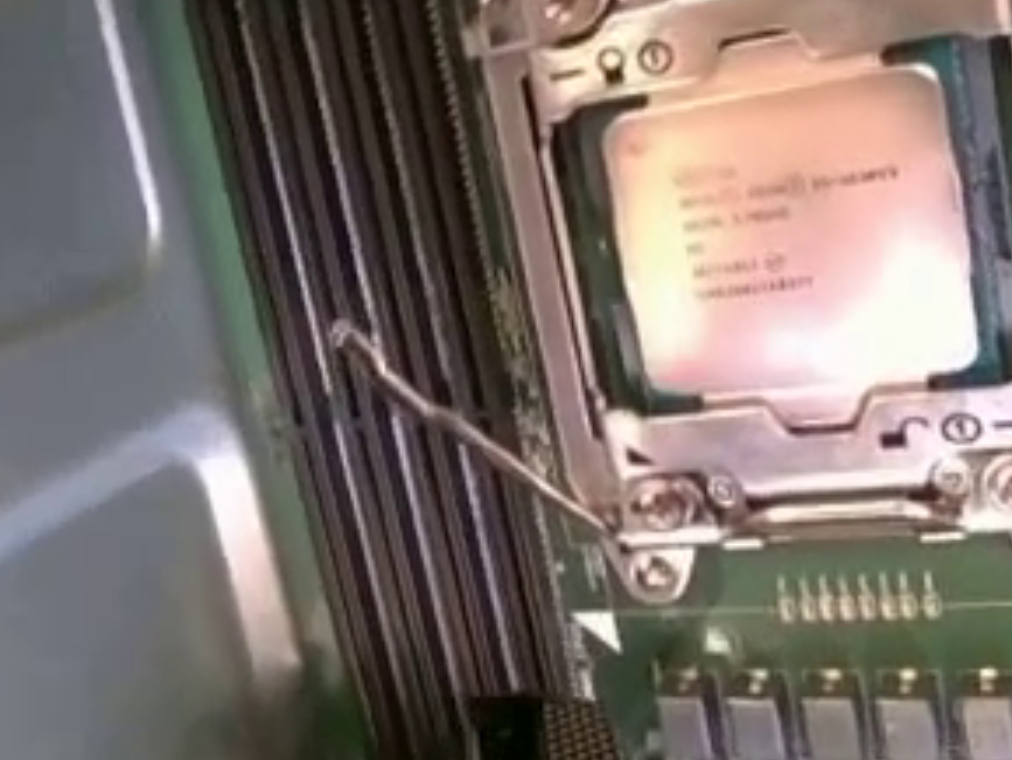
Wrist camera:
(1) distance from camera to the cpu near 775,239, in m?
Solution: That's 0.171 m.
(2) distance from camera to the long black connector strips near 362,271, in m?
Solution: That's 0.204 m.
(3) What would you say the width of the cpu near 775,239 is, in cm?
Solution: It measures about 4.3 cm.
